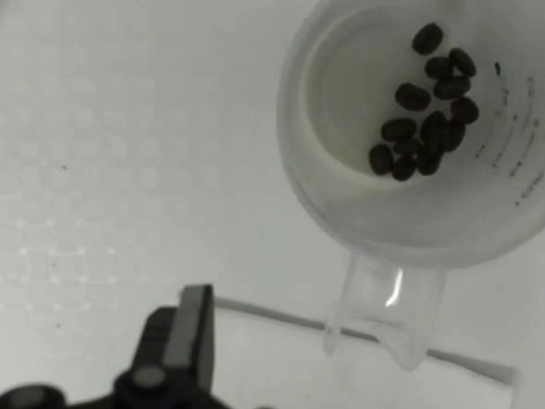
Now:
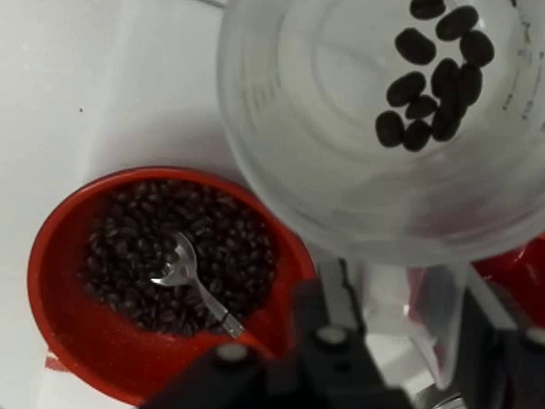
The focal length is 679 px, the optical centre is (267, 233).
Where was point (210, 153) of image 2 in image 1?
out of view
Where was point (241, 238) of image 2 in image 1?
out of view
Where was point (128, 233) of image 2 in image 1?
out of view
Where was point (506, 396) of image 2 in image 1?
on the gripper
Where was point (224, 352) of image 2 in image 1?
on the gripper
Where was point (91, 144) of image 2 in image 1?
out of view
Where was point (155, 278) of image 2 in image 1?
out of view
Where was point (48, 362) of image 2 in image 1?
out of view
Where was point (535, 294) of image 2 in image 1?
out of view
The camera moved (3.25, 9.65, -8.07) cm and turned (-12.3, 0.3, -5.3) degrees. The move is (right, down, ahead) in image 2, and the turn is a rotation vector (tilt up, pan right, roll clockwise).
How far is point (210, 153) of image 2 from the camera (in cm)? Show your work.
In image 1: out of view, so can't triangulate
Estimated depth: about 39.5 cm
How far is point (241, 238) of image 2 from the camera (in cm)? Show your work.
In image 1: out of view, so can't triangulate
Estimated depth: about 39.2 cm
